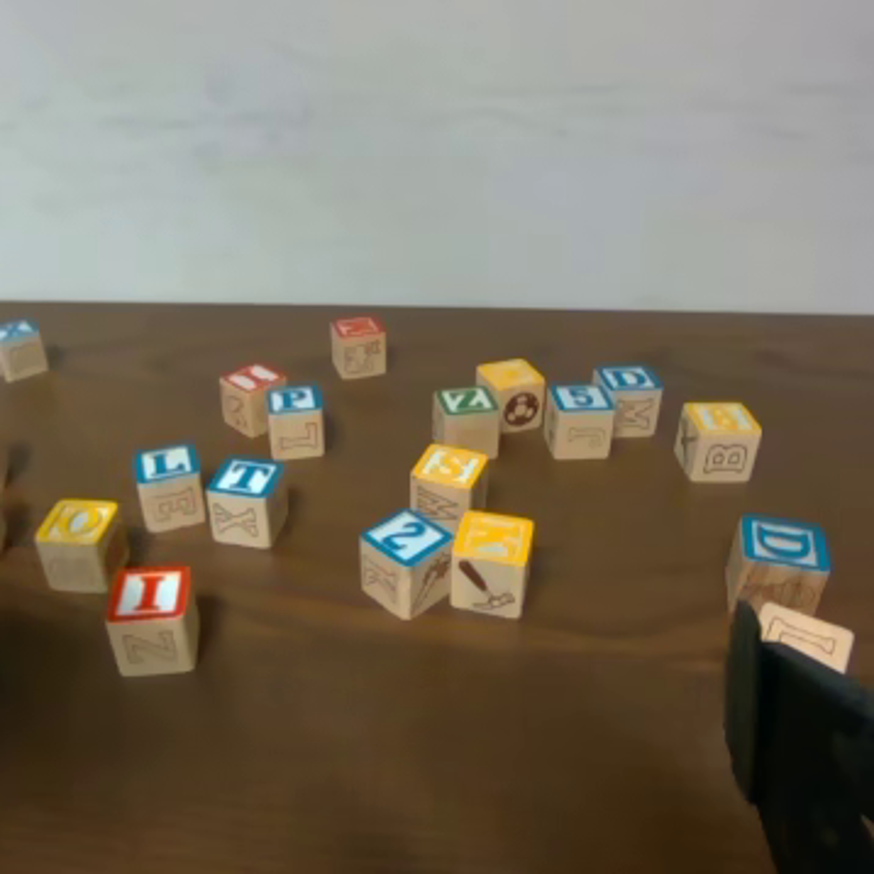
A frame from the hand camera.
### how far left or right do the fingers have to go to be in line with the J-marked block at <780, 562>
A rough figure will do.
18 centimeters right

### hmm, the wooden cube at <150, 621>... left of my hand or right?
Left

### By how much should the gripper move forward to bring its tips level with the wooden cube at <150, 621>? A rough figure will do.
17 centimeters

